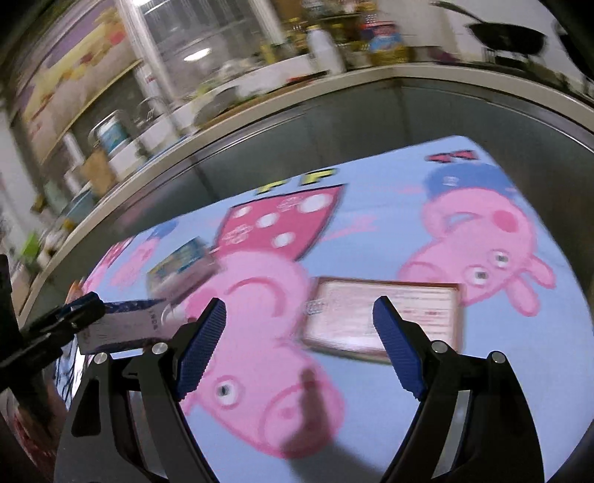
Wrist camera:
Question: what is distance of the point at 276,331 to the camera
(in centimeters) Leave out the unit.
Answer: 19.9

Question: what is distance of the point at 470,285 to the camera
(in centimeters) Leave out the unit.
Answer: 15.4

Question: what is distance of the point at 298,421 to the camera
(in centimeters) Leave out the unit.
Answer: 13.5

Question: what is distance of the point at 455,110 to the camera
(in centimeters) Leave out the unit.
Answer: 46.3

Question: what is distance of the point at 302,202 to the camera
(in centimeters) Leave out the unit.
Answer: 33.0

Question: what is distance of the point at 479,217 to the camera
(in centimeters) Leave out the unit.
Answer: 19.0

